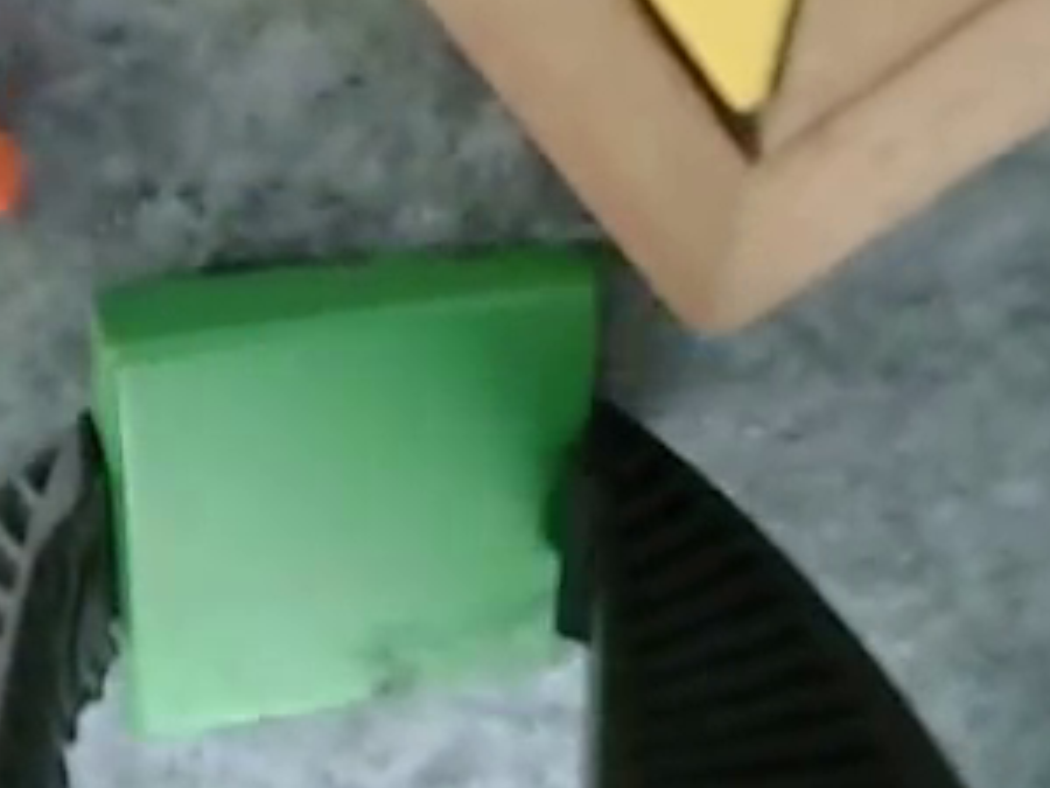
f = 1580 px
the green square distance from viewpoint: 11 cm
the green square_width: 3 cm
